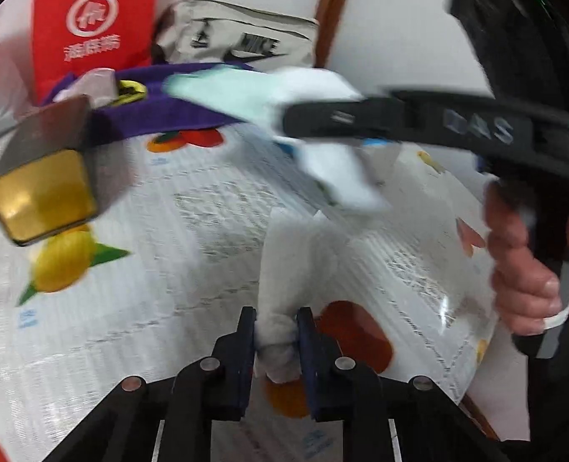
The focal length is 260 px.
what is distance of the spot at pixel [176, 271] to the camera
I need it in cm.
The depth is 14.2 centimetres.
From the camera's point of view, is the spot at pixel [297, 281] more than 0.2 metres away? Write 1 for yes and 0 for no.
0
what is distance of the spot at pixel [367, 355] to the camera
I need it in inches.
The depth is 5.4 inches.
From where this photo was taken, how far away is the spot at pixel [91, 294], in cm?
11.5 centimetres from the camera.
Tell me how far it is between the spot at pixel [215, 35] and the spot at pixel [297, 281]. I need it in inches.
That's roughly 18.5 inches.
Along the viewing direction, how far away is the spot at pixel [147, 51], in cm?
The depth is 33.2 centimetres.
